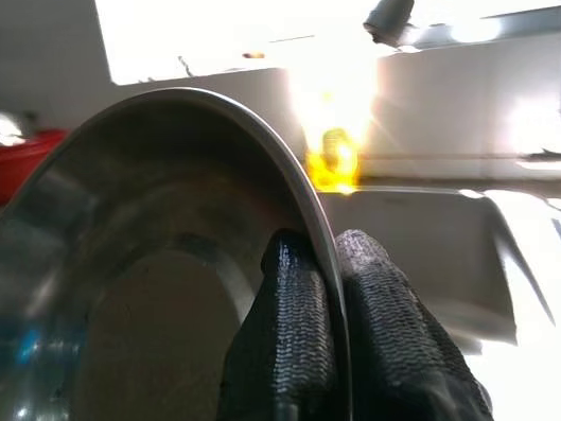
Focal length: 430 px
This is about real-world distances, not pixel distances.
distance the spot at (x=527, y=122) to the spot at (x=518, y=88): 4.6 cm
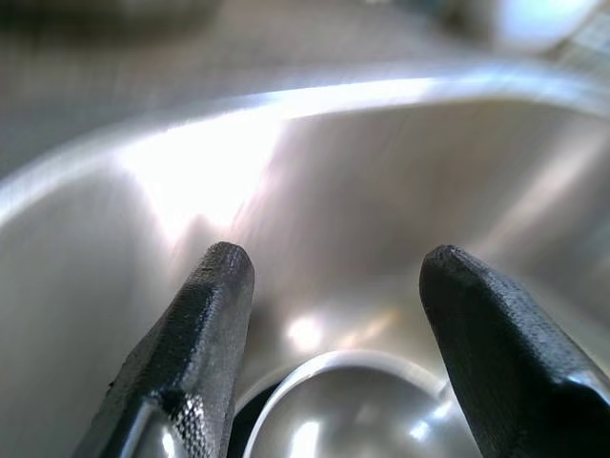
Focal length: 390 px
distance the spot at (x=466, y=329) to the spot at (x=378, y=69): 15.9 cm
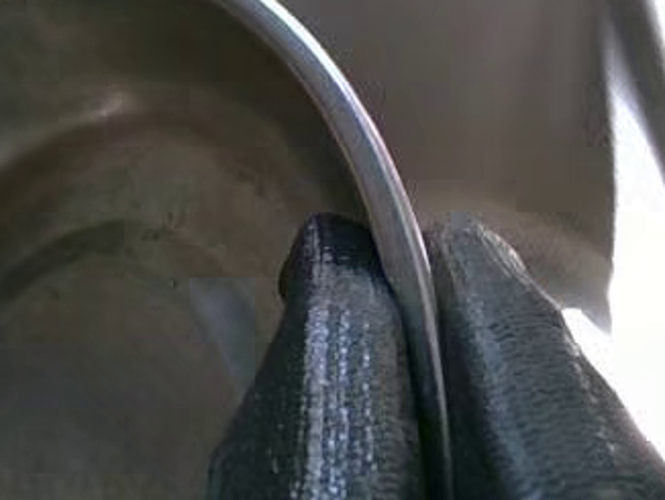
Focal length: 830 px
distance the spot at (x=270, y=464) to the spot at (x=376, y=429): 0.9 cm
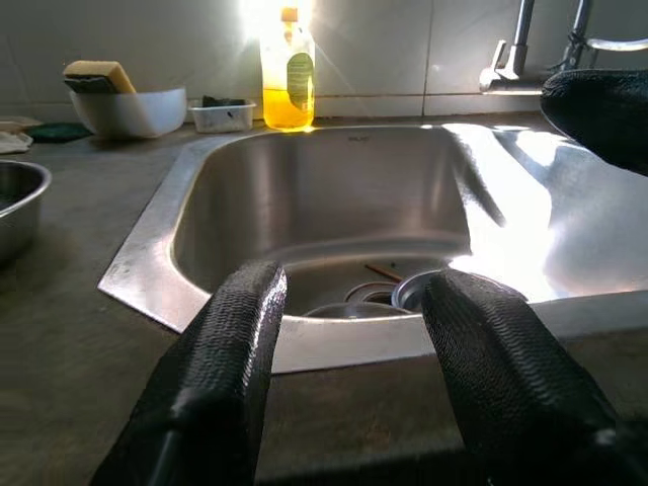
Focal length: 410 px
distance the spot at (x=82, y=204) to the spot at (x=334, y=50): 43.3 cm
